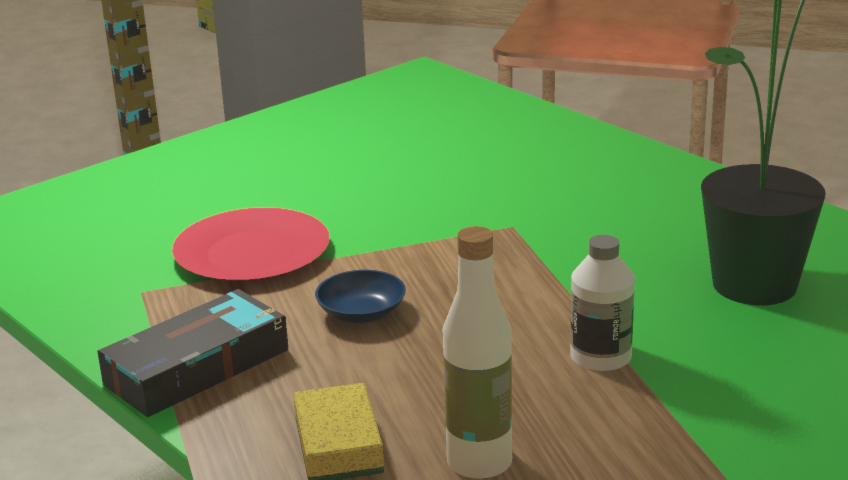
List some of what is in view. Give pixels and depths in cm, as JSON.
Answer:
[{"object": "bottle", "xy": [602, 307], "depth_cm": 137.9}, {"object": "box", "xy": [192, 351], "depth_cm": 139.2}]

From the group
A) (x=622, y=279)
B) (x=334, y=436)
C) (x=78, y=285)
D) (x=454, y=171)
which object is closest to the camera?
(x=334, y=436)

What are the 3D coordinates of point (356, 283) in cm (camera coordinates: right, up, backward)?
(-7.5, -4.8, -156.3)

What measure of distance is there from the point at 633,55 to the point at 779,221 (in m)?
1.28

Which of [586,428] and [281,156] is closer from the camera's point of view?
[586,428]

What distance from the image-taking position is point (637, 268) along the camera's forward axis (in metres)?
1.60

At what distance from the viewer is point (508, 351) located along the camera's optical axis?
48.04 inches

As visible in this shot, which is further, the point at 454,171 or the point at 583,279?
the point at 454,171

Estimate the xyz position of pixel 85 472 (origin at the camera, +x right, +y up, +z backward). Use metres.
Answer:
(-0.561, -0.386, -2.332)

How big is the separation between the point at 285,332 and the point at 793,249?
0.54 m

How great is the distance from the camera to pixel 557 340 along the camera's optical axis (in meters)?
1.47

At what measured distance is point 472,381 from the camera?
121.5 cm

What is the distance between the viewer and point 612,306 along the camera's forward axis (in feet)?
4.53

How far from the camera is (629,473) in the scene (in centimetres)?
126.1

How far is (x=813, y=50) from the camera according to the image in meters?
4.00

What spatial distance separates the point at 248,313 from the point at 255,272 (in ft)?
0.50

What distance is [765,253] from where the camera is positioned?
147.6 cm

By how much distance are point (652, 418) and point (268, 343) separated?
39.7 cm
